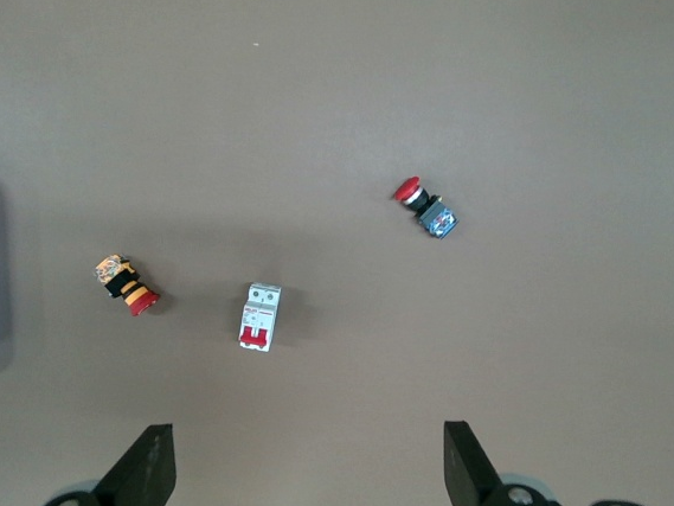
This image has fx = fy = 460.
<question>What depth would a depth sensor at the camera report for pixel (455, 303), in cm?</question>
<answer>60.4</answer>
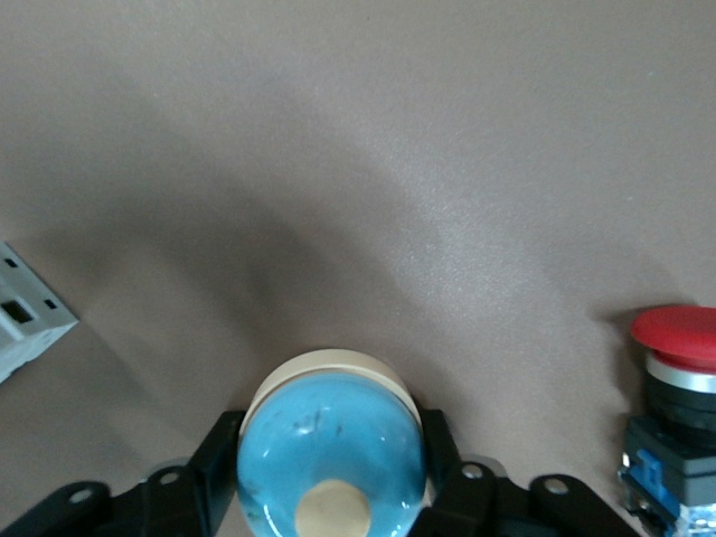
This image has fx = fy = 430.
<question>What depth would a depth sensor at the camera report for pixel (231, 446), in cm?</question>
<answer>13.6</answer>
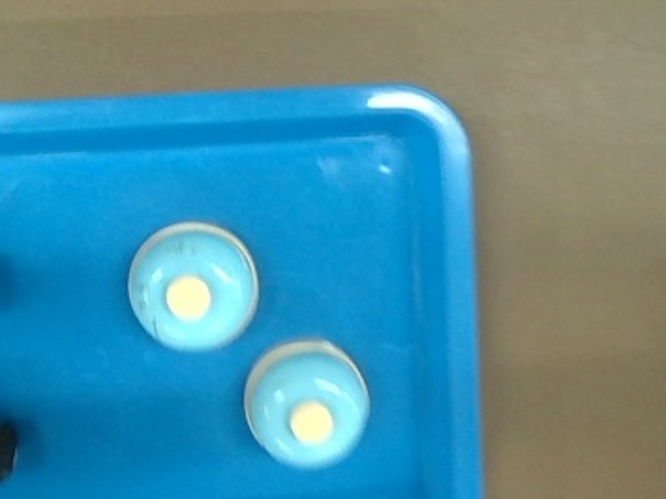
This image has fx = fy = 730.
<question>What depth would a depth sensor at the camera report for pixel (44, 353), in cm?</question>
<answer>37.8</answer>
